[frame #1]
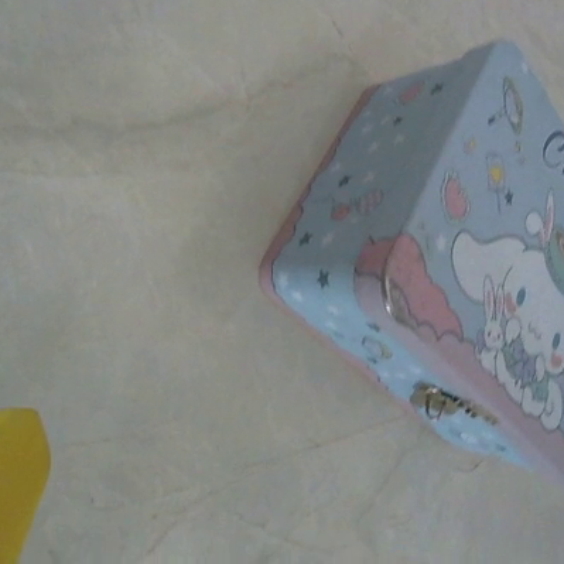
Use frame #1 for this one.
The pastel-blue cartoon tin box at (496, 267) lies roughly 0.136 m from the fingertips.
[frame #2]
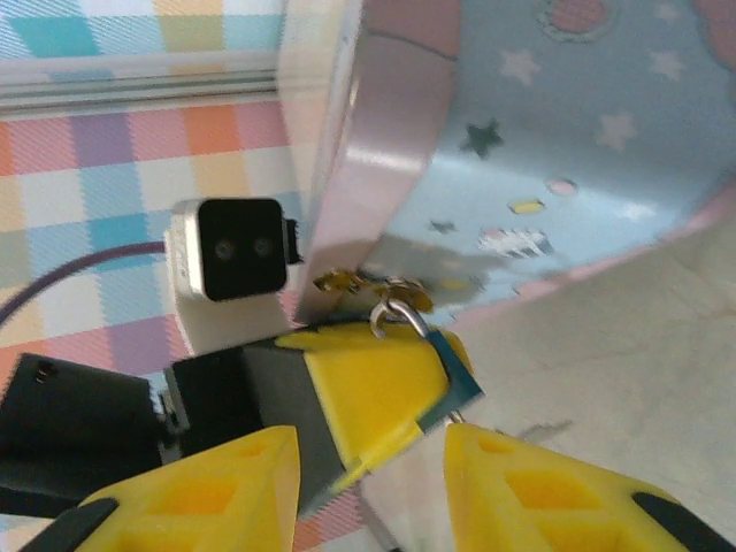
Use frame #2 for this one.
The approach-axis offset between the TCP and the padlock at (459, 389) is 0.034 m.
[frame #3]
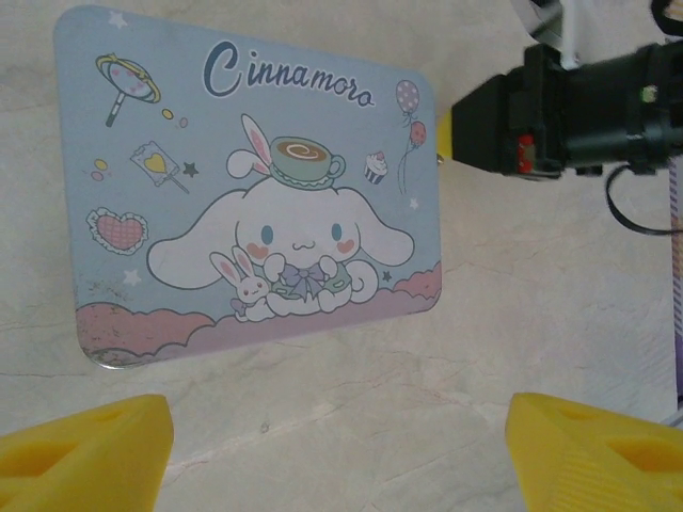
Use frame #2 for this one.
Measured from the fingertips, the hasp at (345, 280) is 0.056 m away.
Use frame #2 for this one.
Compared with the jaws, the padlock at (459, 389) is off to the right.
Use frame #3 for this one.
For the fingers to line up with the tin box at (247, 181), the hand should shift 0.037 m left.
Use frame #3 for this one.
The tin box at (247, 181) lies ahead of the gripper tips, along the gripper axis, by 0.102 m.
